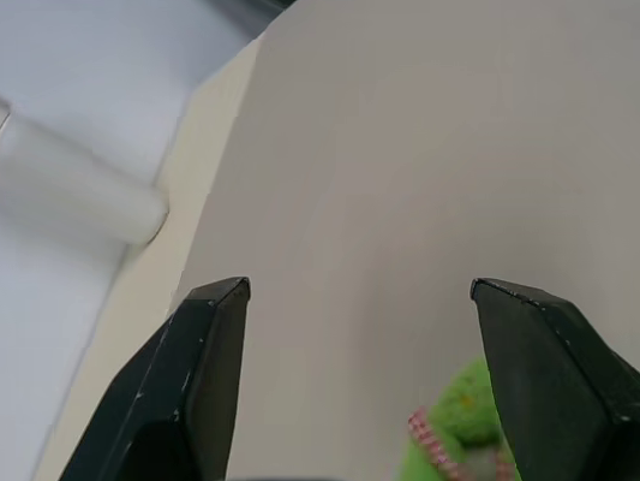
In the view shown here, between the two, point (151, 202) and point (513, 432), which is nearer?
point (513, 432)

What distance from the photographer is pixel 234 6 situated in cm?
84.7

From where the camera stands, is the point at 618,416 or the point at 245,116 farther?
the point at 245,116

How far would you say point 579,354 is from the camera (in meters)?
0.07

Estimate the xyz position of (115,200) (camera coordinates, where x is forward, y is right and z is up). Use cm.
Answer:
(54.5, -23.4, 4.6)

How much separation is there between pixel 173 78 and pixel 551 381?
80.9 cm

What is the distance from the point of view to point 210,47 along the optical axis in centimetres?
81.7

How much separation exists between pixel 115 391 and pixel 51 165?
52.2 cm

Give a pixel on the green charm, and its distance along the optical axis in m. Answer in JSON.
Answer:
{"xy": [466, 438], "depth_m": 0.173}

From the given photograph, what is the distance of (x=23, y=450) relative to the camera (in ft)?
1.84

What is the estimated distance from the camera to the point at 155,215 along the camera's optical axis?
0.58 meters

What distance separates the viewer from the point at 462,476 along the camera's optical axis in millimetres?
166

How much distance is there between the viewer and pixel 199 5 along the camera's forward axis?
0.82m

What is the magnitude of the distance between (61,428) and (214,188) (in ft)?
1.07

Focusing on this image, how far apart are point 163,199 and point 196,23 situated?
1.224 feet

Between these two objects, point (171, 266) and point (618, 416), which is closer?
point (618, 416)

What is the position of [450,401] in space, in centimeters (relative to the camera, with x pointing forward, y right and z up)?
(18.3, 5.1, -6.3)

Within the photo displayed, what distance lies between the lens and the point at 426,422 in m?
0.19
